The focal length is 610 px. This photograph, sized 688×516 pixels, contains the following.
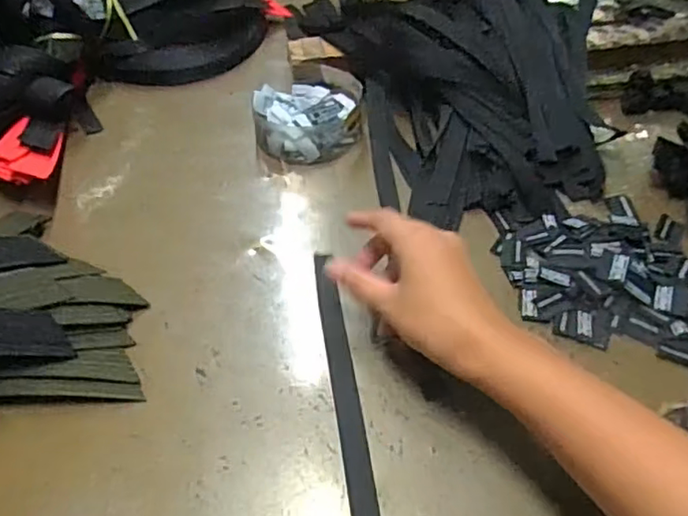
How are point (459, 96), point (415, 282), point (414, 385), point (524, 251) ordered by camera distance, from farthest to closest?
point (459, 96)
point (524, 251)
point (414, 385)
point (415, 282)

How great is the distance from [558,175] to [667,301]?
13.9cm

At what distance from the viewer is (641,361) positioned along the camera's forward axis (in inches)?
16.13

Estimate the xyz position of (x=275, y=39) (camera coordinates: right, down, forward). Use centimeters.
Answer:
(-7.7, -24.6, 67.7)

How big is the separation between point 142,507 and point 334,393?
13.3cm

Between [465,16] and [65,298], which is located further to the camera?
[465,16]

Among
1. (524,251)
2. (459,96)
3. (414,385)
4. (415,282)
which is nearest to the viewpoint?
(415,282)

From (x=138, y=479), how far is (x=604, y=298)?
1.085ft

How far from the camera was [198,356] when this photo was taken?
41.1 cm

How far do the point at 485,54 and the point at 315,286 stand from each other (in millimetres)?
269

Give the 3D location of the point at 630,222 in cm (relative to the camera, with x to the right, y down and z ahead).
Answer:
(22.2, -2.7, 48.6)

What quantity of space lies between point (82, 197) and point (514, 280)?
359 millimetres

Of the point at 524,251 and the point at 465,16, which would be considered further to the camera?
the point at 465,16

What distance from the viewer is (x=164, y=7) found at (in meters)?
0.616

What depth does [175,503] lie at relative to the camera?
34.8cm

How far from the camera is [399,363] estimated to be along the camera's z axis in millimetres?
410

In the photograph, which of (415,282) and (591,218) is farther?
(591,218)

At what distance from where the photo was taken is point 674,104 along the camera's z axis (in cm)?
56.4

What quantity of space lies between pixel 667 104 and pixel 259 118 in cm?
37.0

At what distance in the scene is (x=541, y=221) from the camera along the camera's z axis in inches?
18.88

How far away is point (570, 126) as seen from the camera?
535mm

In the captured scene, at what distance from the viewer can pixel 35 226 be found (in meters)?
0.478

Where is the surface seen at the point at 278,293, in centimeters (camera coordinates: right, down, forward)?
(-4.9, 2.6, 44.6)
